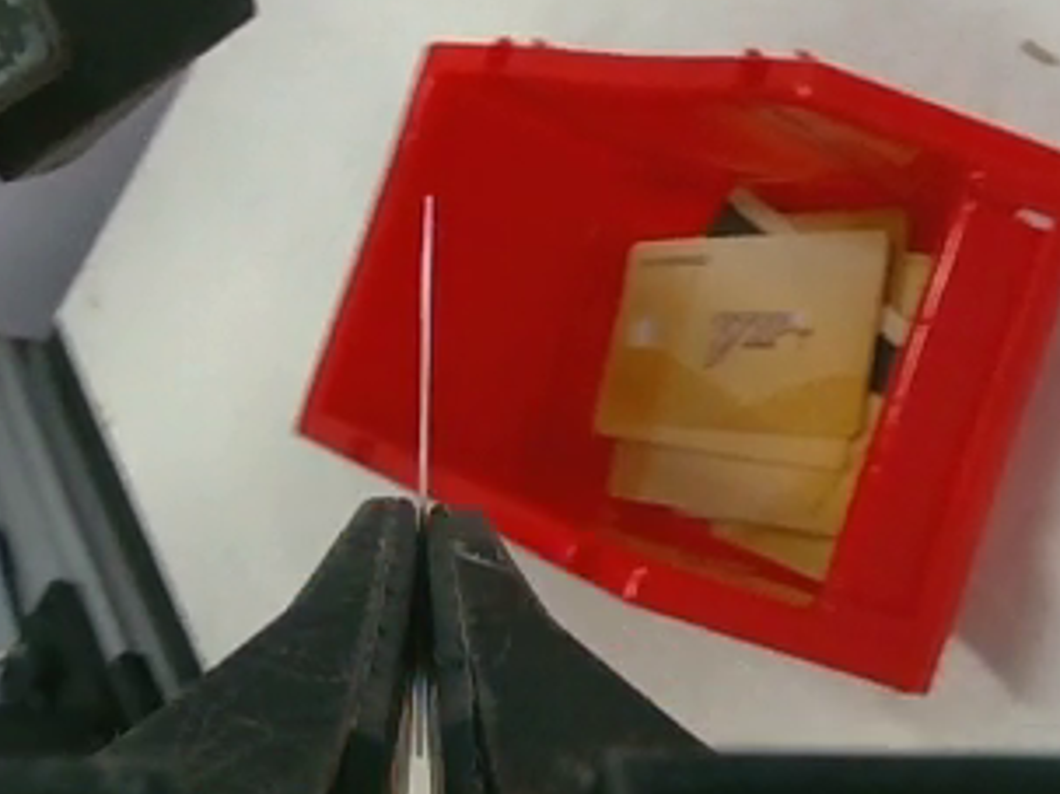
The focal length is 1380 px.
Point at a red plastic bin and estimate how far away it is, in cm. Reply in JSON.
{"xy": [550, 155], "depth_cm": 40.0}
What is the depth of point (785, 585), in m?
0.34
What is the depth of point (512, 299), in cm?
40.8
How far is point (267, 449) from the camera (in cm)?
54.3
